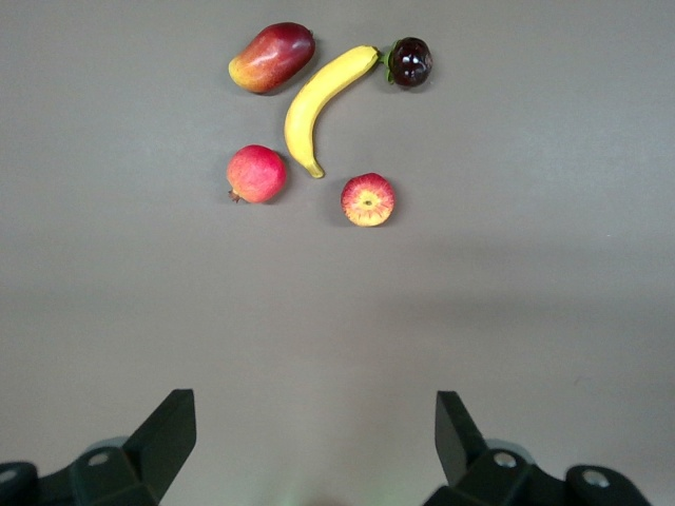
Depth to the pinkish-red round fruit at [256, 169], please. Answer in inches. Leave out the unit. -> 21
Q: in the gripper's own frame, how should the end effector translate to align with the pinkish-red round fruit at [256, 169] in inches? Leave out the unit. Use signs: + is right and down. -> -4, -6
